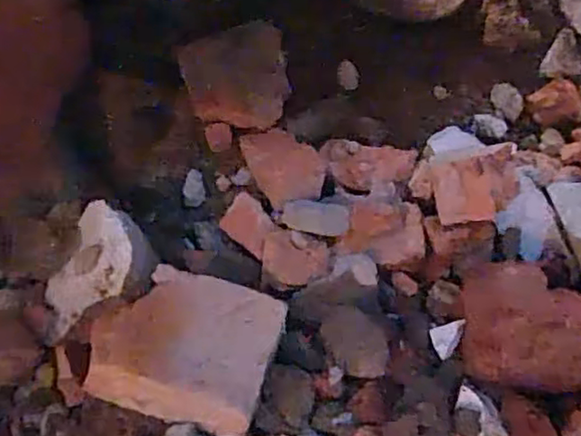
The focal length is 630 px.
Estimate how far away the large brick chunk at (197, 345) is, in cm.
42.3
